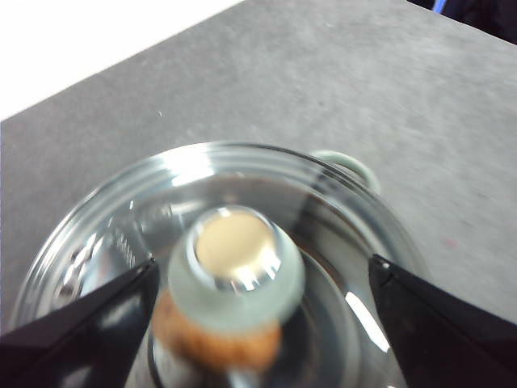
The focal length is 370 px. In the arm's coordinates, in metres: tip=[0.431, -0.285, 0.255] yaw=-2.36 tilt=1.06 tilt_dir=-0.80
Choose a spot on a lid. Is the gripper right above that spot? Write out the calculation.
Lid: at (139, 217)
Spot straight below the gripper: (263, 333)
Error right in the image ≈ -0.087 m
Error up in the image ≈ 0.091 m
Image right, in the arm's axes = (cos(yaw), sin(yaw)) = (cos(-2.36), sin(-2.36)) = (-0.710, -0.704)
Image up, in the arm's axes = (-sin(yaw), cos(yaw)) = (0.704, -0.710)
Move = error right × image right + error up × image up = -0.087 × (-0.710, -0.704) + 0.091 × (0.704, -0.710) = (0.126, -0.003) m
Target = tip + move = (0.431, -0.285) + (0.126, -0.003) = (0.557, -0.288) m
Length of the move = √(0.126² + (-0.003)²) = 0.126 m
Lined up (within 0.02 m)? 0.126 ≥ 0.02, so no
